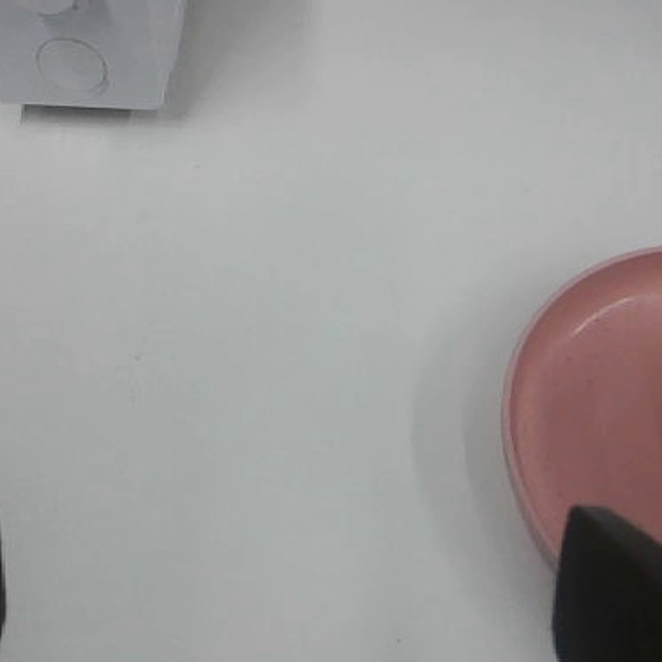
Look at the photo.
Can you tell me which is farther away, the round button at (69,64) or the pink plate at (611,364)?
the round button

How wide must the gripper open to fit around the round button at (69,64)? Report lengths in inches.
roughly 1.4 in

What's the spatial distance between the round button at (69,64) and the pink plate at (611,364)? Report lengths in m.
roughly 0.311 m

